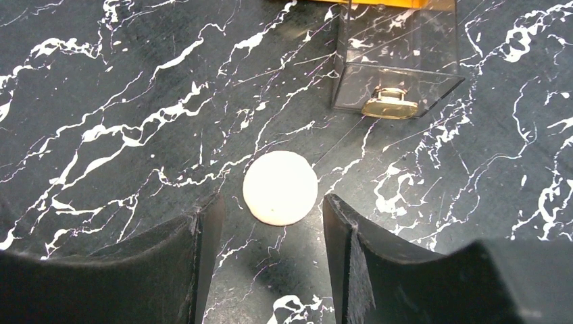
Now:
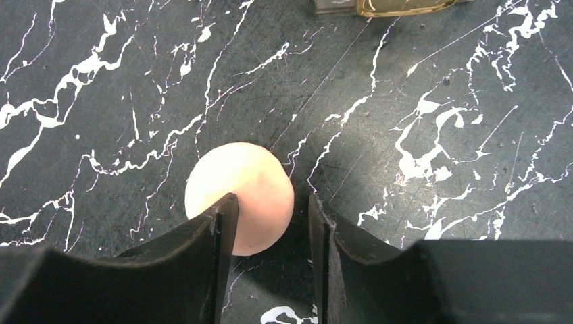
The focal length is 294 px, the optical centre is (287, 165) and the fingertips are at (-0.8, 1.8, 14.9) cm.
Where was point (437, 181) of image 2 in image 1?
[398, 215]
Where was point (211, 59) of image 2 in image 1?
[263, 121]
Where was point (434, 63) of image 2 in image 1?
[397, 146]
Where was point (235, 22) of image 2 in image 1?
[282, 103]
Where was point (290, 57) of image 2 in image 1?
[314, 129]
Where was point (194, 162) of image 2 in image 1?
[241, 185]
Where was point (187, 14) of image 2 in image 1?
[251, 92]
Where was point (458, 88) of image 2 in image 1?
[410, 163]
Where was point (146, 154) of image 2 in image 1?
[205, 175]
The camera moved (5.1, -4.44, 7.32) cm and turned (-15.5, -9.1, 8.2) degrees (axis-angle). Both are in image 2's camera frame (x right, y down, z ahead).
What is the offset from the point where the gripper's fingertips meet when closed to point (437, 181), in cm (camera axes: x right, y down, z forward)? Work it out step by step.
In image 1: (398, 215)
Lens distortion: small
Without the rotation = (398, 215) rotated by (15.5, 9.1, -8.2) degrees = (456, 115)
Parallax in y = 115 − 181 = -66 px
Pixels from centre = 115 − 165 = -50 px
Depth = (focal length × move down − pixels from centre × move ahead) / parallax = (294 × (-4.44) − (-50) × 7.32) / (-66) = (-1305.36 − (-366)) / (-66) = -939.36 / (-66) = 14.2 cm
Right of the camera = (x − centre x) × depth / focal length = (437 − 287) × 14.2 / 294 = 7.2 cm
Down from the camera = (y − centre y) × depth / focal length = (181 − 165) × 14.2 / 294 = 0.8 cm
From the fingertips = (right, down, depth) − fingertips = (7.2, 0.8, 14.2) − (-0.8, 1.8, 14.9) = (8.0, -1.0, -0.7) cm
Would the fingertips close on that exact spot? no
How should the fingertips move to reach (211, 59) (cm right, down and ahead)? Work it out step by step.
In image 1: (263, 121)
Lens distortion: small
Without the rotation = (263, 121) rotated by (15.5, 9.1, -8.2) degrees = (297, 35)
Parallax in x = 297 − 211 = 86 px
Pixels from centre = 297 − 287 = 10 px
Depth = (focal length × move right − pixels from centre × move ahead) / parallax = (294 × 5.1 − 10 × 7.32) / 86 = (1499.4 − 73.2) / 86 = 1426.2 / 86 = 16.6 cm
Right of the camera = (x − centre x) × depth / focal length = (211 − 287) × 16.6 / 294 = -4.3 cm
Down from the camera = (y − centre y) × depth / focal length = (59 − 165) × 16.6 / 294 = -6.0 cm
From the fingertips = (right, down, depth) − fingertips = (-4.3, -6.0, 16.6) − (-0.8, 1.8, 14.9) = (-3.5, -7.8, 1.7) cm
Would the fingertips close on that exact spot? no
